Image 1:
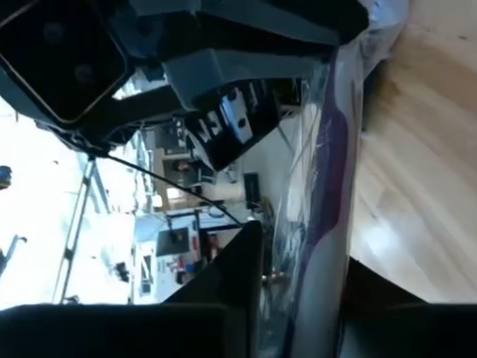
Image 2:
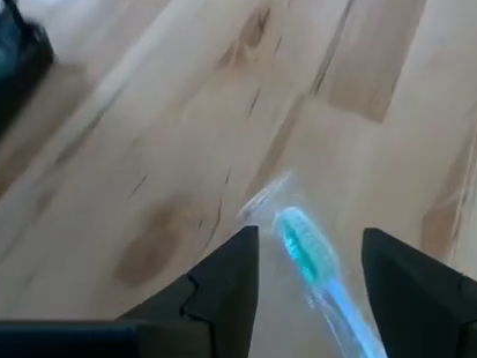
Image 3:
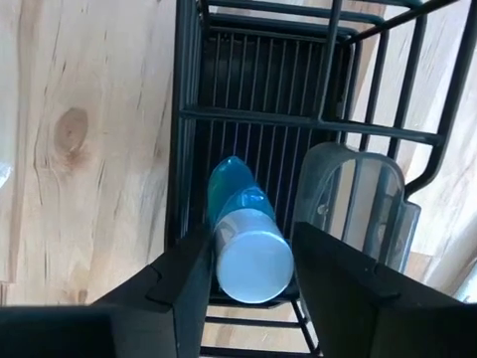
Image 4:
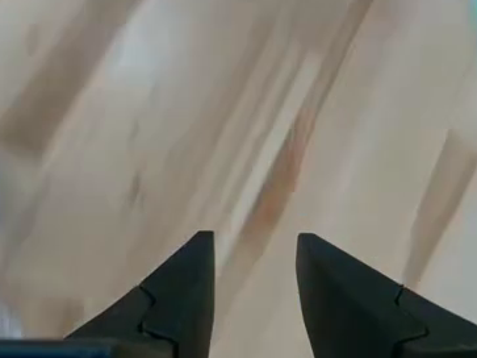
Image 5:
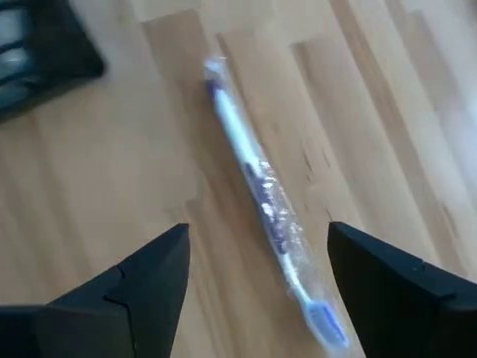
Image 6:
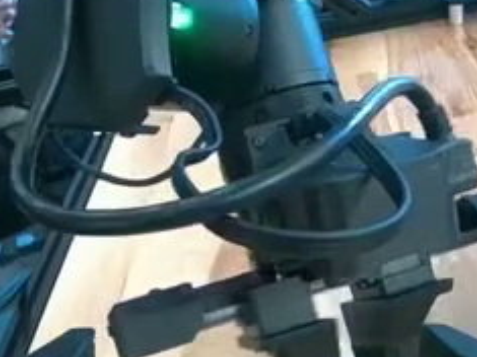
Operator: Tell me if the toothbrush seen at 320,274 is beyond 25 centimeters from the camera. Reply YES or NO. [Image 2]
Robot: NO
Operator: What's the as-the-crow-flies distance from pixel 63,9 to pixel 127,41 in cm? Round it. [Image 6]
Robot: Roughly 3 centimeters
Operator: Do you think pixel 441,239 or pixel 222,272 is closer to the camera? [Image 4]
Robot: Pixel 222,272
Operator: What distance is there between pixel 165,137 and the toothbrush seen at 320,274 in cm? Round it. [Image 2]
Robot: Roughly 9 centimeters
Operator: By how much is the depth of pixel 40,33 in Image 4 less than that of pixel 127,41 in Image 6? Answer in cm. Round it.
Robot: 4 centimeters
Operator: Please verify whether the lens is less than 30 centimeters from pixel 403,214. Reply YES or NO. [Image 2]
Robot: YES
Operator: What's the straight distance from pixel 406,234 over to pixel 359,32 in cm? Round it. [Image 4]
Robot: Roughly 11 centimeters
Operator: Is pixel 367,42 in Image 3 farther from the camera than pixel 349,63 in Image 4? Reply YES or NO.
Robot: NO
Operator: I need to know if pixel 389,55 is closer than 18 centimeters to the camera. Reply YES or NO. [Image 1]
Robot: NO
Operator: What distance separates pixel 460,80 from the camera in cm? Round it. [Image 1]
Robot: Roughly 25 centimeters
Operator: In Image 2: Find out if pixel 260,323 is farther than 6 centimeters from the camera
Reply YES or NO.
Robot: YES
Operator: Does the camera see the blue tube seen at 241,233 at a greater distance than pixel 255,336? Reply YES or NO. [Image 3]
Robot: NO
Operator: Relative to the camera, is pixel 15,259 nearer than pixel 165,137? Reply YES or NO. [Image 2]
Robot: YES
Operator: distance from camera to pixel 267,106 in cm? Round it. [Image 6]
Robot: Roughly 24 centimeters
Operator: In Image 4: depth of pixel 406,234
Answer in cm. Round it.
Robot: Roughly 24 centimeters
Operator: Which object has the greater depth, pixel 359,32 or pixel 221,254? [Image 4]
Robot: Pixel 359,32
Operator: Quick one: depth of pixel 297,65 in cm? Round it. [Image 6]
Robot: Roughly 25 centimeters
